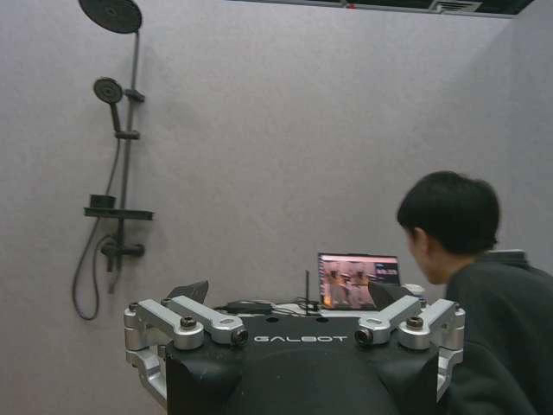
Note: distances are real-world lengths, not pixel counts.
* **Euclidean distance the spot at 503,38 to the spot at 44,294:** 2.56 metres
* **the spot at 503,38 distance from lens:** 1.69 metres
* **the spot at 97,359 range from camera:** 1.57 metres
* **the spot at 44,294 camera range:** 1.57 metres
